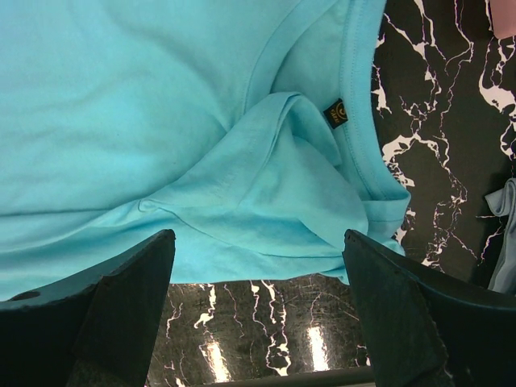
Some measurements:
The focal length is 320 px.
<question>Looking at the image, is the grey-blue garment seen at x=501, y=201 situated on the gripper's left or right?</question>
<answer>right</answer>
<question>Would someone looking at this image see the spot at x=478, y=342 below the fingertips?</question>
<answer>yes</answer>
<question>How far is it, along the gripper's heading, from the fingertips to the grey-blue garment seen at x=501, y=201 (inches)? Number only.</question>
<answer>3.0</answer>
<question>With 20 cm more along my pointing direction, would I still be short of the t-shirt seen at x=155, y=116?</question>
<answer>no</answer>
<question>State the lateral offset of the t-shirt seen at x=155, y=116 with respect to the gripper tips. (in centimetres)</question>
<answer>7.9 left</answer>
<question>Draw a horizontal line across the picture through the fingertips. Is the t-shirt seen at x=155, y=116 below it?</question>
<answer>no</answer>
